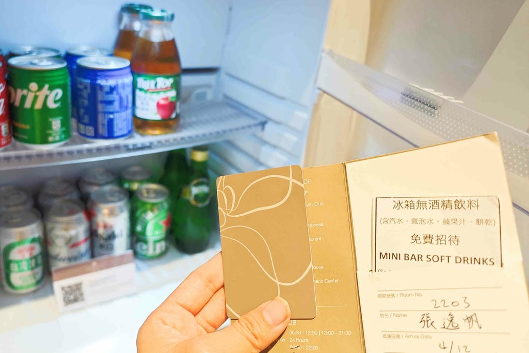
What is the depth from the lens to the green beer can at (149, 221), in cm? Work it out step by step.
Opposite edges: (151, 182), (151, 259)
Actual size parallel to the image plane: about 13.6 cm
Size in pixels = 259 - 182 = 77 px
Focal length: about 410 px
Depth = focal length * actual size / size in pixels = 410 * 13.6 / 77 = 72.4 cm
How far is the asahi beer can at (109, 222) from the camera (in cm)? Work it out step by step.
Opposite edges: (107, 187), (113, 255)
Actual size parallel to the image plane: about 11.8 cm
Size in pixels = sqrt((113 - 107)^2 + (255 - 187)^2) = 68 px
Depth = focal length * actual size / size in pixels = 410 * 11.8 / 68 = 71.1 cm
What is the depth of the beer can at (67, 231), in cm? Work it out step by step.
Opposite edges: (63, 200), (71, 264)
Actual size parallel to the image plane: about 10.4 cm
Size in pixels = sqrt((71 - 63)^2 + (264 - 200)^2) = 64 px
Depth = focal length * actual size / size in pixels = 410 * 10.4 / 64 = 66.6 cm
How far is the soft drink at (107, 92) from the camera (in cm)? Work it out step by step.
Opposite edges: (103, 56), (103, 139)
Actual size parallel to the image plane: about 10.5 cm
Size in pixels = 139 - 56 = 83 px
Depth = focal length * actual size / size in pixels = 410 * 10.5 / 83 = 51.9 cm
